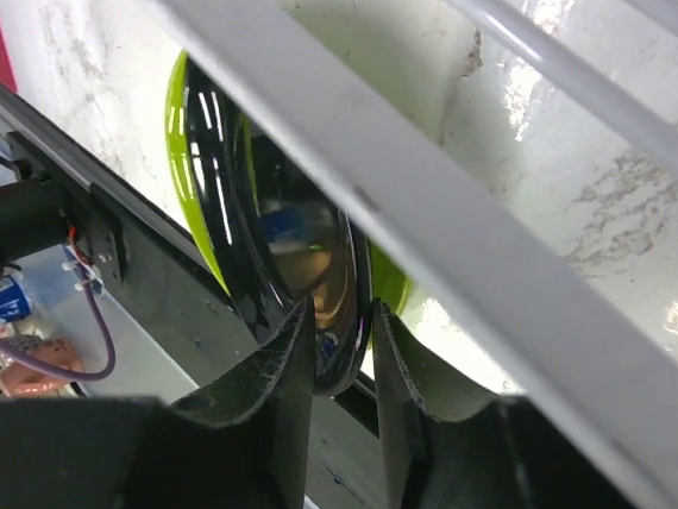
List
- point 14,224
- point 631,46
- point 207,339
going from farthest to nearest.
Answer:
point 14,224 > point 207,339 > point 631,46

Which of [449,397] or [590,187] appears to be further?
[590,187]

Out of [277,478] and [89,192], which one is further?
[89,192]

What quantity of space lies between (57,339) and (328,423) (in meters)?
0.571

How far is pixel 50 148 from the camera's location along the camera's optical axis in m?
0.417

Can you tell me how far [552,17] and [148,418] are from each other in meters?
0.131

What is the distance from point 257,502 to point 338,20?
5.98 inches

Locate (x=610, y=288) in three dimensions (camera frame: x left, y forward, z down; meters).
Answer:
(-0.081, 0.136, 0.010)

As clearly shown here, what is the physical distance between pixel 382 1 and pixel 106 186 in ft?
0.987

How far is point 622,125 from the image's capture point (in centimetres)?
11.7

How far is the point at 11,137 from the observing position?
0.446 meters

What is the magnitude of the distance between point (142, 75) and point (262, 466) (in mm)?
260

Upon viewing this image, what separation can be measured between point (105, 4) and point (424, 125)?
215 millimetres

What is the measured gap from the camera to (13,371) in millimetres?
626

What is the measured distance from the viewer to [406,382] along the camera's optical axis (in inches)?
3.32

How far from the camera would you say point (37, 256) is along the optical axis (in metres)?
0.596

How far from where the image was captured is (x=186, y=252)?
0.326 metres

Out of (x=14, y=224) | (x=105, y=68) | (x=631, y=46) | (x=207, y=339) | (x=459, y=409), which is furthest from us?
(x=14, y=224)

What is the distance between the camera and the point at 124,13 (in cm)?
25.1

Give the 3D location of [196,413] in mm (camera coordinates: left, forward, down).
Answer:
(21, 68, 23)

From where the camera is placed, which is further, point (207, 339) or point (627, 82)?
point (207, 339)

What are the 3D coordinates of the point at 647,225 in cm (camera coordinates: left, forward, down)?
(-8.3, 12.2, -0.8)

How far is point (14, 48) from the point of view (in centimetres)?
37.9
